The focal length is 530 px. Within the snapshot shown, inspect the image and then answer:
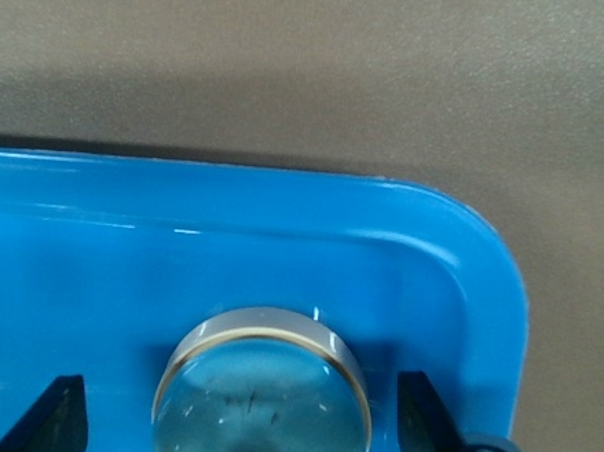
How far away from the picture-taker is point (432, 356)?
14.9cm

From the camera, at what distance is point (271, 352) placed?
0.463 feet

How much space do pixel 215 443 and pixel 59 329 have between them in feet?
0.217

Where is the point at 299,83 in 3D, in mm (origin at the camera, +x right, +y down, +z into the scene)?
(-1, -40, 145)

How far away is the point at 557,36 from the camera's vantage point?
0.464 feet

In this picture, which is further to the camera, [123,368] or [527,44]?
[123,368]

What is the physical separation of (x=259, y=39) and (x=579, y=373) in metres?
0.137

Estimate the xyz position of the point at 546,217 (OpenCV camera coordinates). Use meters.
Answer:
(0.070, -0.003, 0.154)

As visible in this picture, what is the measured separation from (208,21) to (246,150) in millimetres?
37

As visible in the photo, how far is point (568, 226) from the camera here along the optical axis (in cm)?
15.5

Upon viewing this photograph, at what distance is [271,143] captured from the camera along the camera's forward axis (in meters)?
0.150

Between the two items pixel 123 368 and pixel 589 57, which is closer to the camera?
pixel 589 57

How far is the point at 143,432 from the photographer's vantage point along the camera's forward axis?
0.172 metres

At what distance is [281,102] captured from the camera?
0.482ft

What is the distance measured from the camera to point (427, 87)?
14.5 cm

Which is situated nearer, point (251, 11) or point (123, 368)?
point (251, 11)

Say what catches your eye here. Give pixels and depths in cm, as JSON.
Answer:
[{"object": "bell", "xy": [259, 414], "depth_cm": 13.1}]

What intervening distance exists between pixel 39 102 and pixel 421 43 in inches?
4.30
